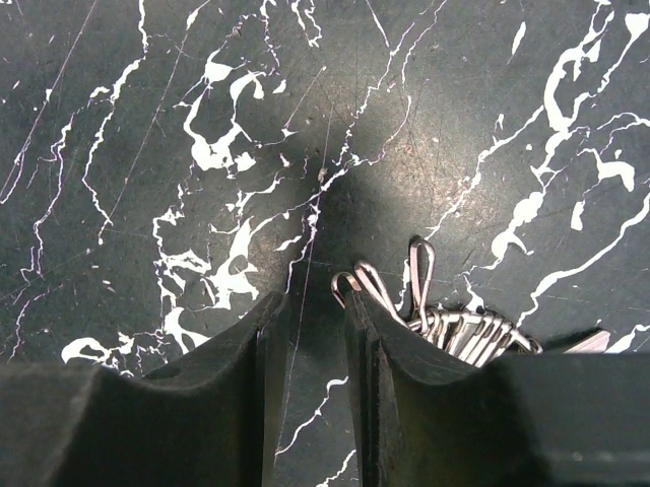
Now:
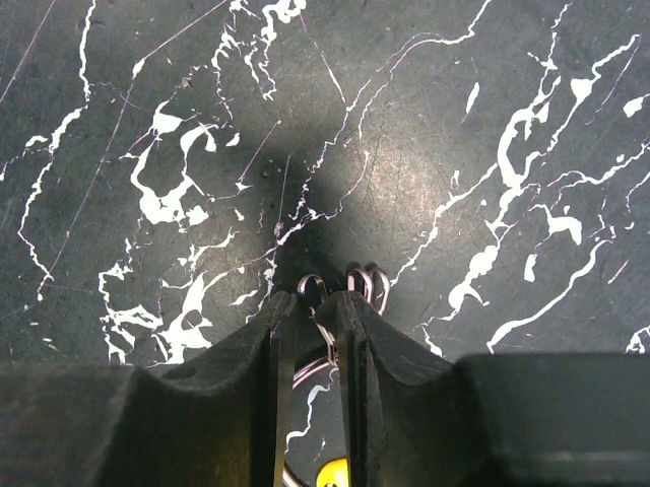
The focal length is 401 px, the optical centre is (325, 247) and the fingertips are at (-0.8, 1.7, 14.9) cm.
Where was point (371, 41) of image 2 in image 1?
out of view
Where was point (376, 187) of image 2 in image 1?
[418, 132]
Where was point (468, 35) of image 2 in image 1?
out of view
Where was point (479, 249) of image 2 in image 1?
[524, 195]
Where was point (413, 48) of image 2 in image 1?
out of view
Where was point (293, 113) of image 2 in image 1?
[337, 58]
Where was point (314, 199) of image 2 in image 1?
[357, 145]
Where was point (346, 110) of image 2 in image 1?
[390, 54]
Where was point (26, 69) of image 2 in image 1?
[92, 23]
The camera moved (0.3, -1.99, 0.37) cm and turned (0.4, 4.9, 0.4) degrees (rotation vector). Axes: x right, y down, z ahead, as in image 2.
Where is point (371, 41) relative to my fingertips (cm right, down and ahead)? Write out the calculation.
In image 1: out of view, so can't triangulate
Estimated depth ~ 13.5 cm
Right of the camera = (x - centre x) * depth / focal length = (371 - 325) * 13.5 / 401 = 1.5 cm
Down from the camera = (y - centre y) * depth / focal length = (41 - 247) * 13.5 / 401 = -6.9 cm
Offset = (right, down, depth) - fingertips = (1.5, -6.9, 13.5) - (-0.8, 1.7, 14.9) = (2.3, -8.6, -1.4) cm
If I closed now, would that point be between the fingertips? no
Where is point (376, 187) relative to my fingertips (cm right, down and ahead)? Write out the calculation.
In image 1: (418, 132)
Lens distortion: small
Corrected for the turn = (418, 132) rotated by (-0.4, -4.9, -0.4) degrees = (382, 136)
Disparity in y = 136 - 187 = -51 px
Pixels from centre = 136 - 247 = -111 px
Depth = (focal length * move down - pixels from centre * move ahead) / disparity = (401 * (-1.99) - (-111) * 0.37) / (-51) = (-797.99 - (-41.07)) / (-51) = -756.92 / (-51) = 14.8 cm
Right of the camera = (x - centre x) * depth / focal length = (376 - 325) * 14.8 / 401 = 1.9 cm
Down from the camera = (y - centre y) * depth / focal length = (187 - 247) * 14.8 / 401 = -2.2 cm
Offset = (right, down, depth) - fingertips = (1.9, -2.2, 14.8) - (-0.8, 1.7, 14.9) = (2.7, -3.9, -0.1) cm
If I closed now, would that point be between the fingertips? no
